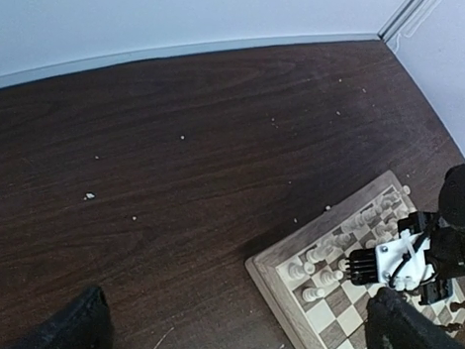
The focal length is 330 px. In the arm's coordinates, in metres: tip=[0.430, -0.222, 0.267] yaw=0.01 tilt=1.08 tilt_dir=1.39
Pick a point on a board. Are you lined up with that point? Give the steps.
Board: at (325, 327)
Going straight down, the gripper lands at: (153, 329)
Offset right in the picture ≈ 0.186 m
Offset up in the picture ≈ 0.005 m
Picture right, in the arm's axes = (cos(yaw), sin(yaw)) = (cos(0.01), sin(0.01)) = (1.000, 0.010)
Picture up, in the arm's axes = (-sin(yaw), cos(yaw)) = (-0.010, 1.000)
Move = offset right × picture right + offset up × picture up = 0.186 × (1.000, 0.010) + 0.005 × (-0.010, 1.000) = (0.186, 0.007) m
Target = tip + move = (0.430, -0.222) + (0.186, 0.007) = (0.616, -0.215) m
Length of the move = √(0.186² + 0.007²) = 0.186 m
Lined up (within 0.02 m)? 0.186 ≥ 0.02, so no
